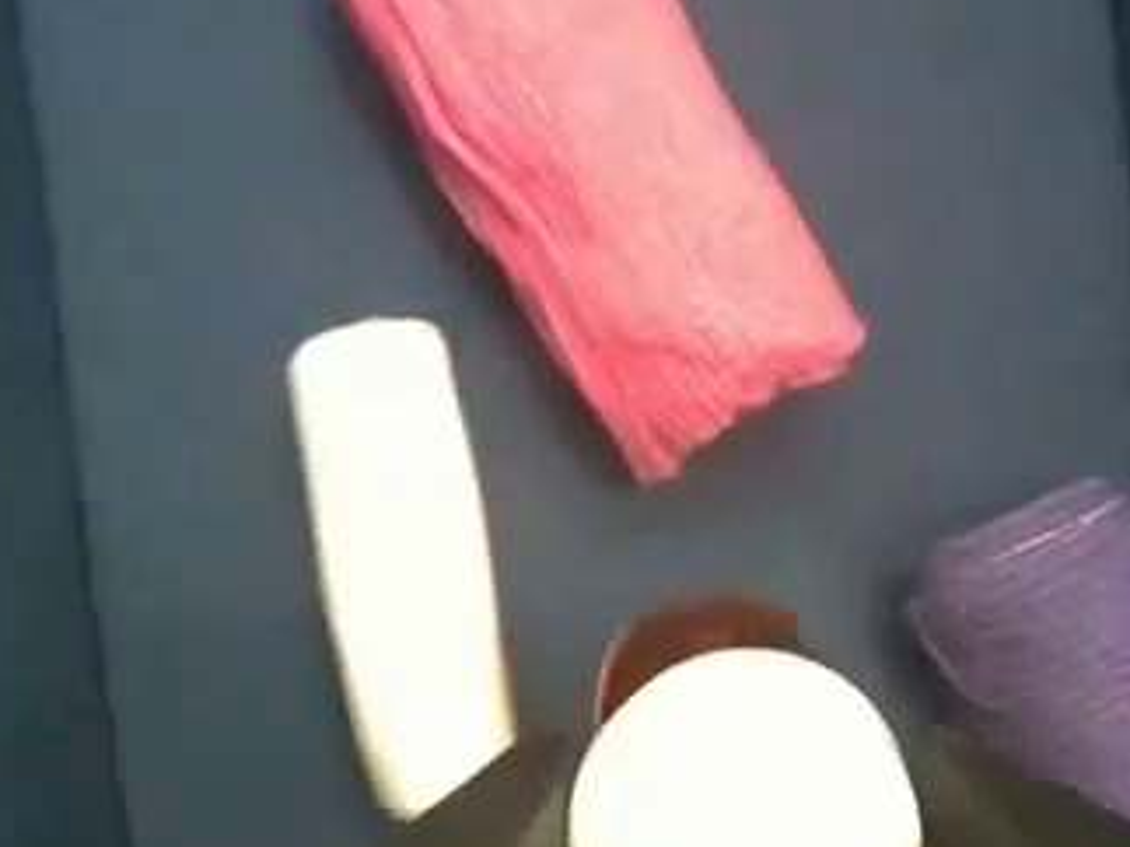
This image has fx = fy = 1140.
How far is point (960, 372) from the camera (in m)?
0.211
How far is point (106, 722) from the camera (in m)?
0.191
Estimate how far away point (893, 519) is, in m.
0.210
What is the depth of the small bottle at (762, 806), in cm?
8.9
